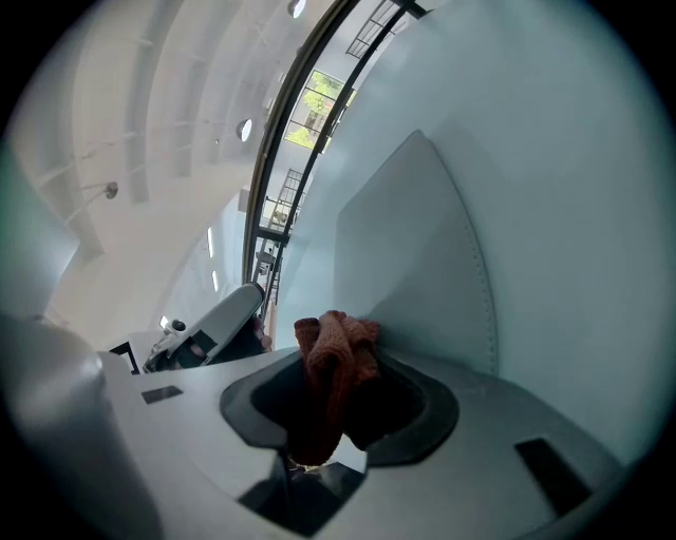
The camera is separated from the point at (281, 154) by 191.0 inches.
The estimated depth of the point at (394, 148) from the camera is 6.0 inches.
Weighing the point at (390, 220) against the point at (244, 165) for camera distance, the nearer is the point at (390, 220).
